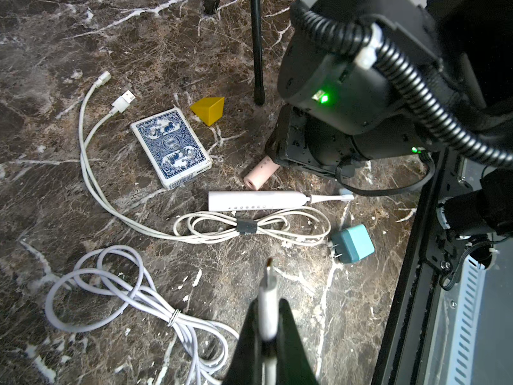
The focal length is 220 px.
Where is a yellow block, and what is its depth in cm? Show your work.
Location: (208, 108)
Edges: (198, 117), (224, 97)
Size in the image = √((224 − 198)² + (117 − 97)²) = 33 px
Actual size ≈ 4.8 cm
Depth = focal length × actual size / size in the image = 220 × 4.8 / 33 = 32.0 cm
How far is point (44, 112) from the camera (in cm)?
26.8
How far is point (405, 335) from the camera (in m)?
0.299
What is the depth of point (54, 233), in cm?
23.1
